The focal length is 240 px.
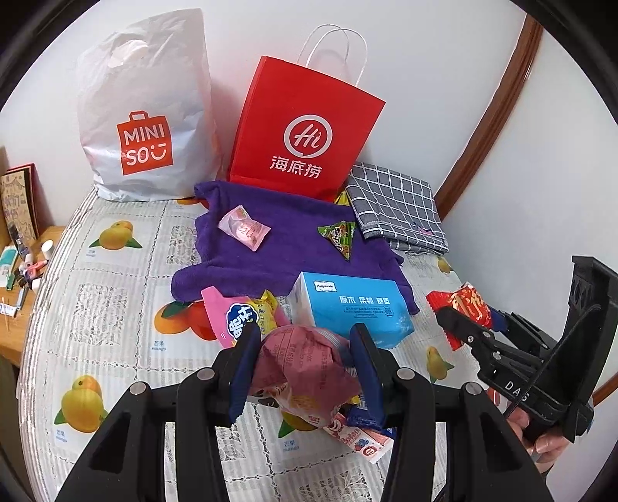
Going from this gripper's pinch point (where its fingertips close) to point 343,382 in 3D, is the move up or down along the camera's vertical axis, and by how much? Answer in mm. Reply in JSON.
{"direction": "down", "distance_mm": 20}

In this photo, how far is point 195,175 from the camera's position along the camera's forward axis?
34.5 cm

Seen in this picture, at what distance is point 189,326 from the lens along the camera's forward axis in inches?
9.49

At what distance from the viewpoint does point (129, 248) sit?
268 mm

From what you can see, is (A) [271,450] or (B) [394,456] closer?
(B) [394,456]

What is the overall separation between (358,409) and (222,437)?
140mm

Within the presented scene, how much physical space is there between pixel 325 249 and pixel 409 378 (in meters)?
0.353

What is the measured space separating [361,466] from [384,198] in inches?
21.32

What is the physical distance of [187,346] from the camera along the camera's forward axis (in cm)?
22.5

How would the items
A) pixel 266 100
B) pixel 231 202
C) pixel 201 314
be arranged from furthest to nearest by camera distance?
pixel 231 202 > pixel 266 100 > pixel 201 314

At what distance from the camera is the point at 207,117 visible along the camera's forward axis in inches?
11.26

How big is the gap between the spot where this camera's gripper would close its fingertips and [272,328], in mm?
99

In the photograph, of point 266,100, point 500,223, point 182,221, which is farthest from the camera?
point 500,223

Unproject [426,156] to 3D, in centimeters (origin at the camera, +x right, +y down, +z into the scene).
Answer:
(37.2, -34.0, 59.8)

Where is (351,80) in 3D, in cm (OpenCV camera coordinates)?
(10.3, -41.3, 39.6)

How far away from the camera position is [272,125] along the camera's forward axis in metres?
0.332

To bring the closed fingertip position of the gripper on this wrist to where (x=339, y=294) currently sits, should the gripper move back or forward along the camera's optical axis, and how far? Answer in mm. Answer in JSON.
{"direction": "forward", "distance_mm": 147}

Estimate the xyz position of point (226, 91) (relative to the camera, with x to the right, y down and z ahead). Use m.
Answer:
(-0.155, -0.352, 0.357)

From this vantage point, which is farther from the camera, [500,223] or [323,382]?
[500,223]

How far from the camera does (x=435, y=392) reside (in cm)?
6.6

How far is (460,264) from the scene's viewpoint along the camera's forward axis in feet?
2.261

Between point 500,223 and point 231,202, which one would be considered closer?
point 231,202

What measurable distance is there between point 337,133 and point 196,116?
237mm

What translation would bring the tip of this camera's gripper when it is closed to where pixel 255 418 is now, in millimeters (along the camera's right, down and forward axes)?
(-50, 116, 71)

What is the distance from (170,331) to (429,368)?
375mm

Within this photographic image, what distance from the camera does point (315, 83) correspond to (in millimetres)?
286

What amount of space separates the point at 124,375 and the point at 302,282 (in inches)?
9.04
